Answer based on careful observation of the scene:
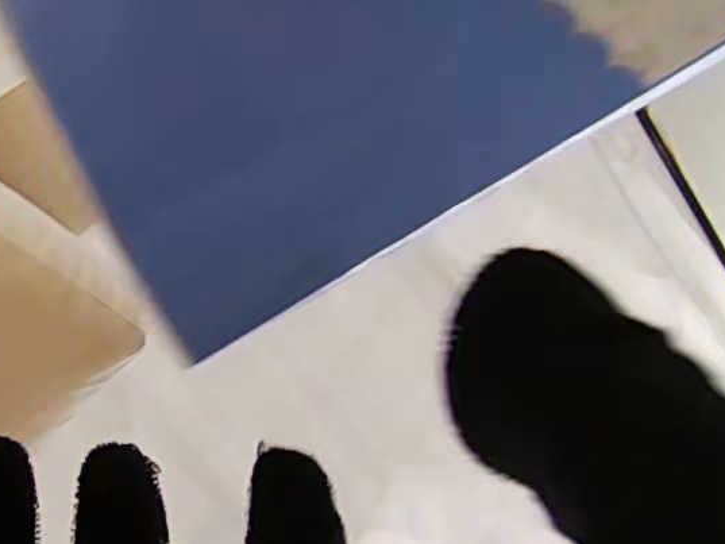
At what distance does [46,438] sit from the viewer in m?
0.468

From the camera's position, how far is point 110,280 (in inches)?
20.94

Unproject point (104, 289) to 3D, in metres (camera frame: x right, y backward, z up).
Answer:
(-0.191, -0.528, -0.011)

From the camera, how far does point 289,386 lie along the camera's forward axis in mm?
613

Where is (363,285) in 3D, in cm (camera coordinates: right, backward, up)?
(-0.2, -71.1, -1.3)

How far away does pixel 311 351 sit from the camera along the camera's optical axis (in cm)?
63.9

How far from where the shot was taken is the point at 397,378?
699mm

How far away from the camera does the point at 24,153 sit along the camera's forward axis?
520 millimetres

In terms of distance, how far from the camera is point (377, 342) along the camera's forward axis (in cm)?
69.8

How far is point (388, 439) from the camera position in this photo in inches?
26.16

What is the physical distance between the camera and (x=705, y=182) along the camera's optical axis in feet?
4.857

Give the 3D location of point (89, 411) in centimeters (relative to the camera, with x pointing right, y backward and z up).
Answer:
(-19.2, -49.4, -9.8)
